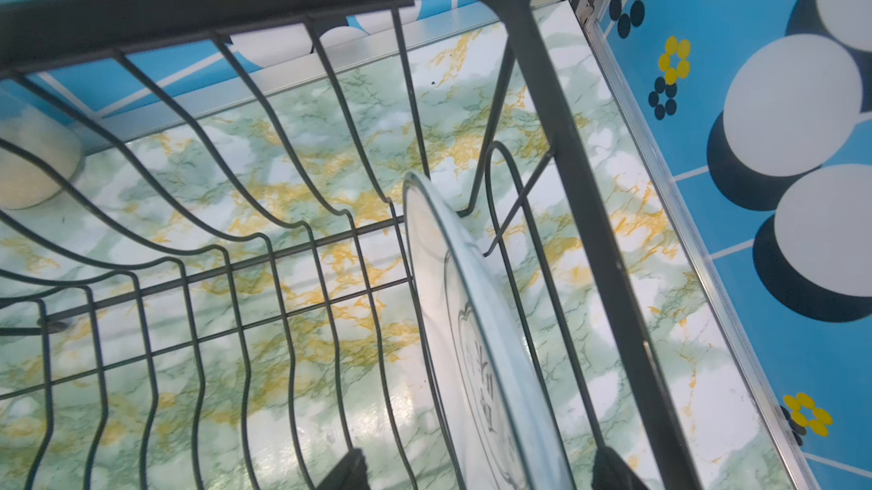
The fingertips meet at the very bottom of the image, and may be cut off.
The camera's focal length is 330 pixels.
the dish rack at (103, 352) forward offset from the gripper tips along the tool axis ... 10.3 cm.
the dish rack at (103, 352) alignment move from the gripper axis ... Left 23.4 cm / down 4.3 cm.
